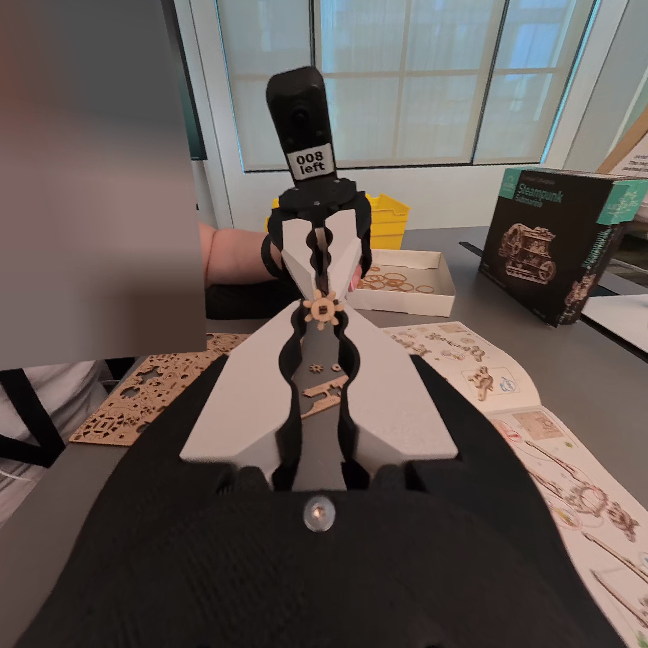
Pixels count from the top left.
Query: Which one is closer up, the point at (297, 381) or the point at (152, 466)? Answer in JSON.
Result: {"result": "point at (152, 466)"}
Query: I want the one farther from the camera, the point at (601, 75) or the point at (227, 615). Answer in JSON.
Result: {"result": "point at (601, 75)"}
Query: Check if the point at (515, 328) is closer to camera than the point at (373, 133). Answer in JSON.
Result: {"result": true}
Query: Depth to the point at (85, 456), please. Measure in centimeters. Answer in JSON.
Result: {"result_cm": 22.5}
